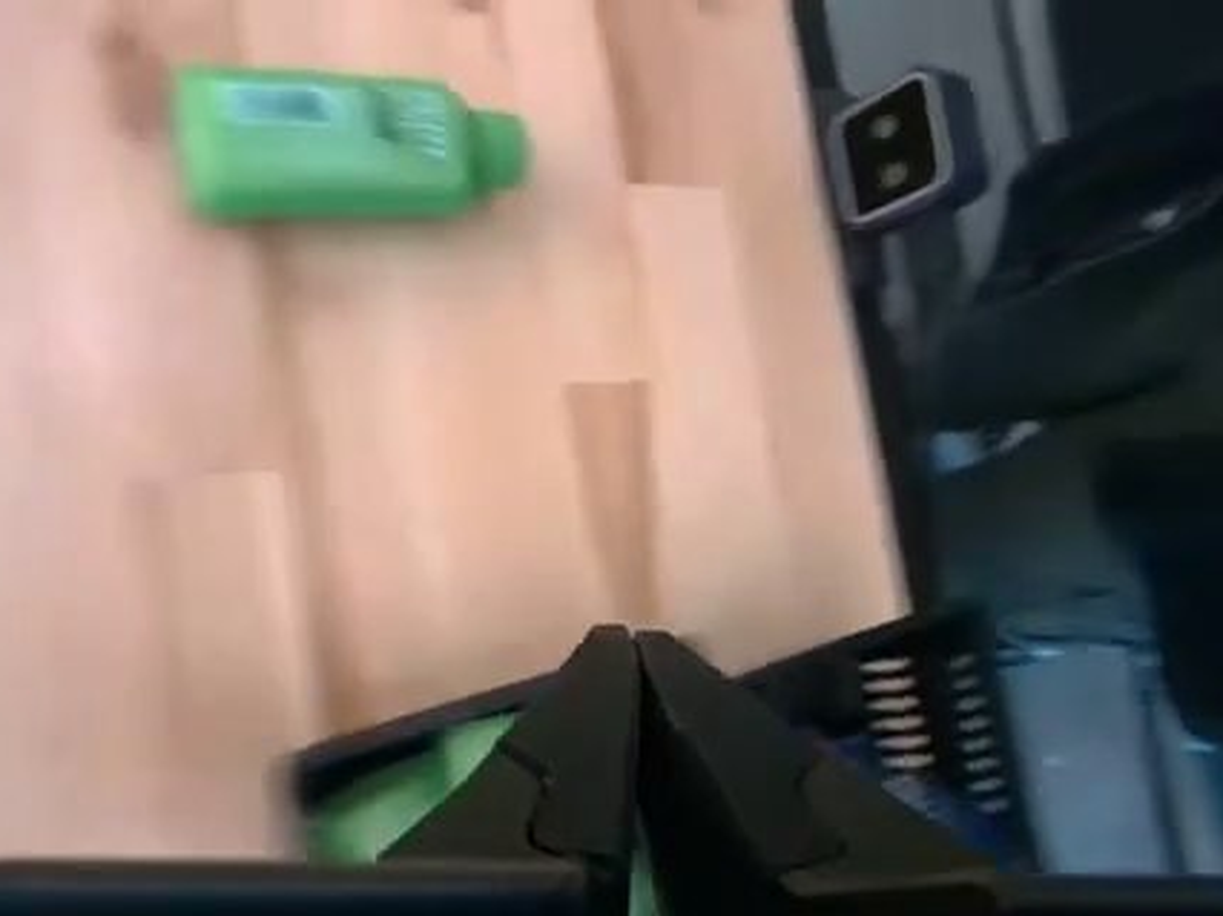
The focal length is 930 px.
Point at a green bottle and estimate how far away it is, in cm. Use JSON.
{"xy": [311, 145], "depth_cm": 25.2}
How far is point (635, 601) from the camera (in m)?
0.311
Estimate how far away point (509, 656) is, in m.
0.288
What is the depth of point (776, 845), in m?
0.060
